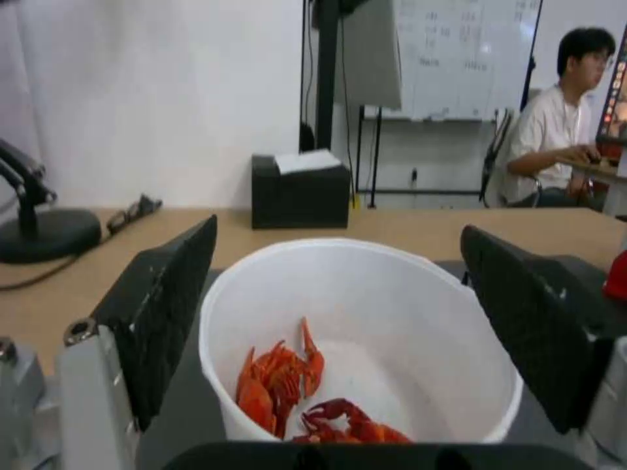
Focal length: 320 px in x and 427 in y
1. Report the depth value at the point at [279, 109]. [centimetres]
The depth is 72.4 centimetres.
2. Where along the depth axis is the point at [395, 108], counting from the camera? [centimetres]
Estimated at 179.8 centimetres.
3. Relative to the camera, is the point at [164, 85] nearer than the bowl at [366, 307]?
No.
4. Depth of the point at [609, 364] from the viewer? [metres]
About 0.069 metres from the camera.
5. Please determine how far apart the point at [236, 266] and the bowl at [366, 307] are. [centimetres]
I'd say 14.3 centimetres.
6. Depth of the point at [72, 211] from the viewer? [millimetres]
Approximately 592 millimetres.
